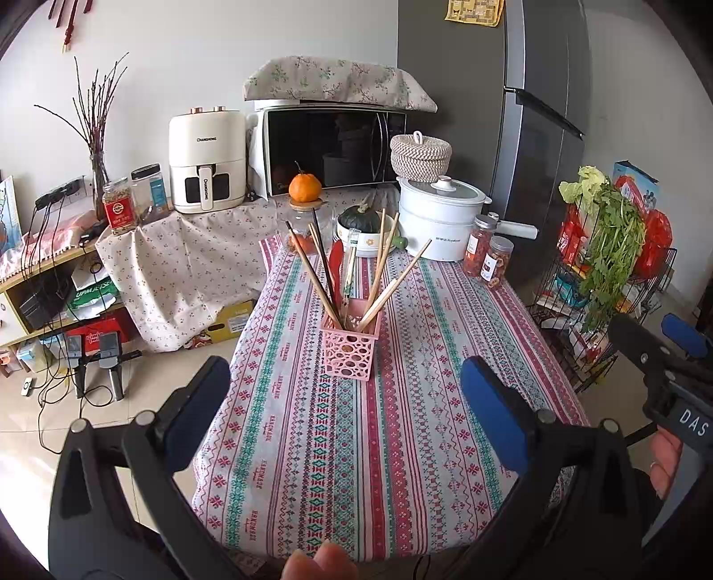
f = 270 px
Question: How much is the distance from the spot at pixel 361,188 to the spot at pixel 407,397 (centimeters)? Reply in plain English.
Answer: The segment joining the spot at pixel 361,188 and the spot at pixel 407,397 has a length of 70.1 cm.

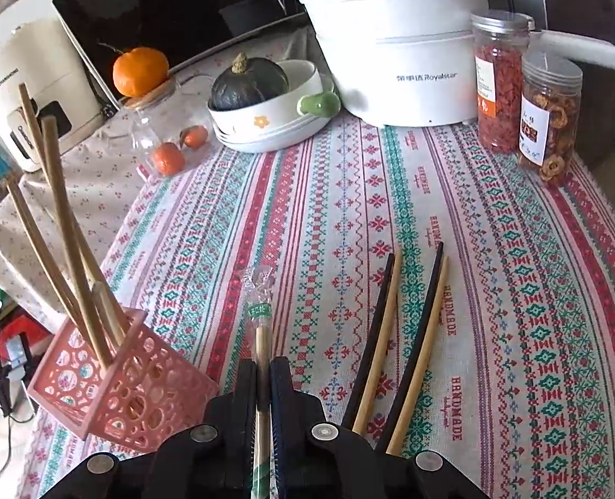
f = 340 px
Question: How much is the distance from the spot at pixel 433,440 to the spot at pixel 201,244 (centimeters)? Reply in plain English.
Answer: The segment joining the spot at pixel 433,440 and the spot at pixel 201,244 has a length of 28.2 cm.

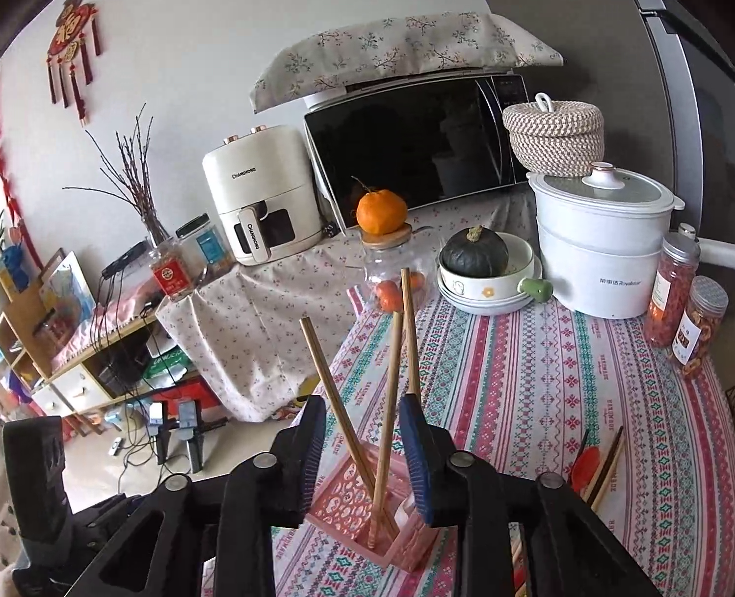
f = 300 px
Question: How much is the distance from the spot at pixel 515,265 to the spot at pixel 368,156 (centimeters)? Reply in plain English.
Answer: The segment joining the spot at pixel 515,265 and the spot at pixel 368,156 has a length of 31.9 cm.

